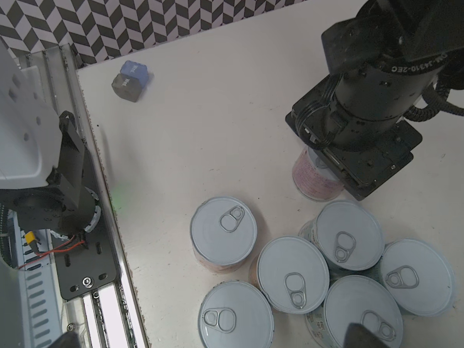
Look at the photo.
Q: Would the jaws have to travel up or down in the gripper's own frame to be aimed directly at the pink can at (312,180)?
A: down
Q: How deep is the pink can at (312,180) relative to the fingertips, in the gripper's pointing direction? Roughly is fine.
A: 24 cm
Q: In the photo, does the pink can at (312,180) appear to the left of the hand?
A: nope
